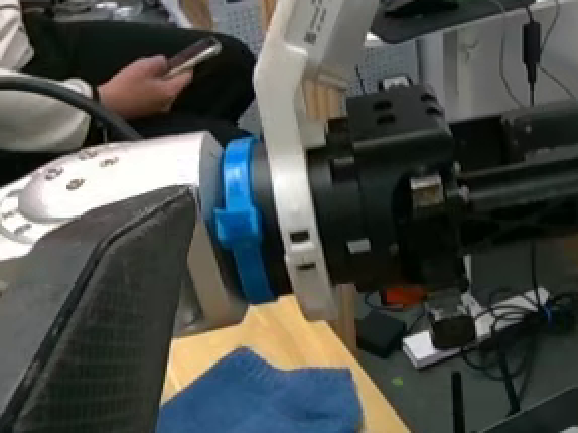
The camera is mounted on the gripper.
So how far away from us is the spot at pixel (361,178) in this picture?
224 millimetres.
How far does the spot at pixel (446,210) lie from the point of view of this shot?
224 millimetres.
I'd like the distance from the camera to the spot at pixel (452,194).
224 millimetres.
How much greater is the camera distance to the spot at pixel (260,387) than to the spot at pixel (131,220)?
379 millimetres.
What's the distance to the spot at pixel (323,254) from the camera position?
228 millimetres.
Camera-to-spot at pixel (434,135) range?
222 millimetres.
